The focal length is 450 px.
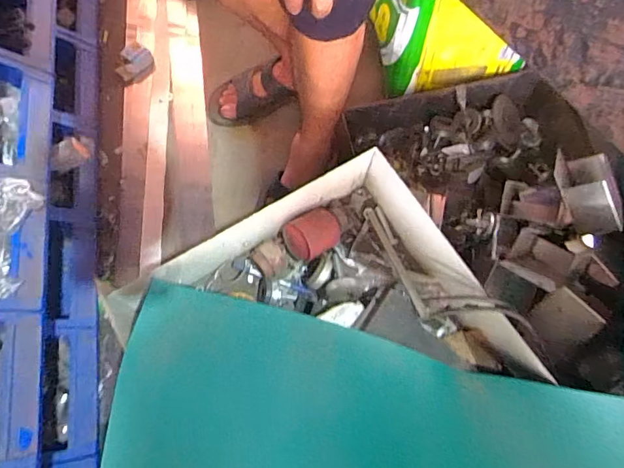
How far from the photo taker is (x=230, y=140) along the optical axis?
95.3cm

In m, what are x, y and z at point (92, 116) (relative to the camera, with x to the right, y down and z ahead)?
(-0.452, -0.242, 0.924)

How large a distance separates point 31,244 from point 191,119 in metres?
0.43

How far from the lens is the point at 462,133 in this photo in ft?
2.88

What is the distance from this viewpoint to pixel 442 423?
1.828 ft

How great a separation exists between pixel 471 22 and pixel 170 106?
62.7 centimetres

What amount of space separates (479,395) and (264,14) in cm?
63.3

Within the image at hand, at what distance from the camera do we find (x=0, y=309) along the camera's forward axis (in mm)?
611

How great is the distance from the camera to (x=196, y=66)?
39.88 inches

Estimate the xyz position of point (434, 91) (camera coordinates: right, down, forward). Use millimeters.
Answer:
(238, -277, 875)

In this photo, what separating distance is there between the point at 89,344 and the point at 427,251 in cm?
60.5

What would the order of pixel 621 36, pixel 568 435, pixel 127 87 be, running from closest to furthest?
pixel 621 36 → pixel 568 435 → pixel 127 87

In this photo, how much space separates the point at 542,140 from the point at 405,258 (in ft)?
1.43

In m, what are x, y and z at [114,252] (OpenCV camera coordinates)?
(-0.383, 0.036, 0.868)

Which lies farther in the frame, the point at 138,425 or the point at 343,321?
the point at 343,321

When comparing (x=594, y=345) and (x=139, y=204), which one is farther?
(x=139, y=204)

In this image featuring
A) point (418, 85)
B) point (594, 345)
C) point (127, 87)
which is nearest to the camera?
point (594, 345)

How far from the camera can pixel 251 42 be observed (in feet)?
3.16

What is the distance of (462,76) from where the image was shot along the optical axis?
84.9 centimetres

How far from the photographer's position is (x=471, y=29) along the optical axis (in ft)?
2.43

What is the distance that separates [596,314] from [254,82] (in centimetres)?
75.2

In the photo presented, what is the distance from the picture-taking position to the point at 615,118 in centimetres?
52.8

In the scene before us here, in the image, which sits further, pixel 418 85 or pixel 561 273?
pixel 418 85
